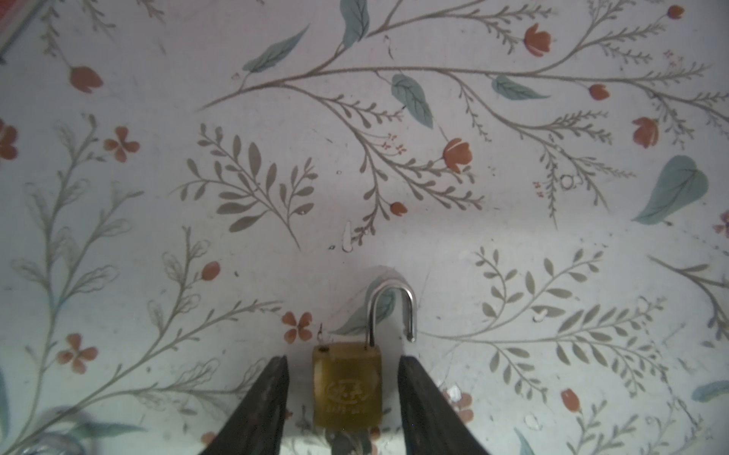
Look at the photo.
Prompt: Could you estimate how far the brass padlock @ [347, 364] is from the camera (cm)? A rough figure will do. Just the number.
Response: 9

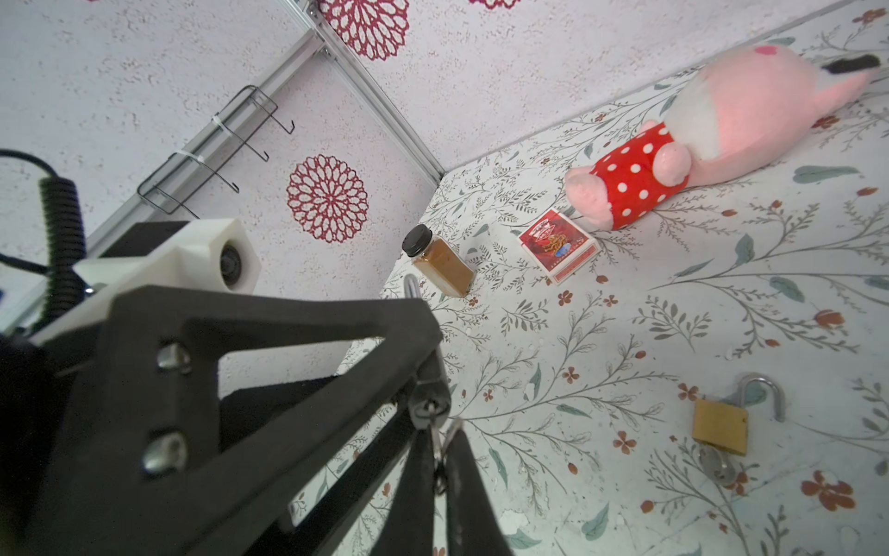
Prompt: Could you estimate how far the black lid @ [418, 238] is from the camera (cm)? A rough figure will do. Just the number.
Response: 40

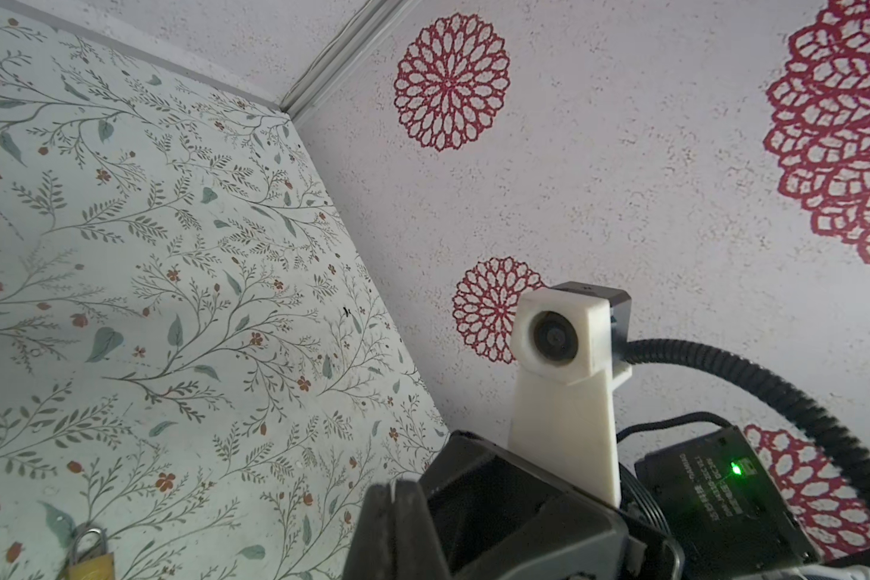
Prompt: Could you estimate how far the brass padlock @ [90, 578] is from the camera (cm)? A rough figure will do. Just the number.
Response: 25

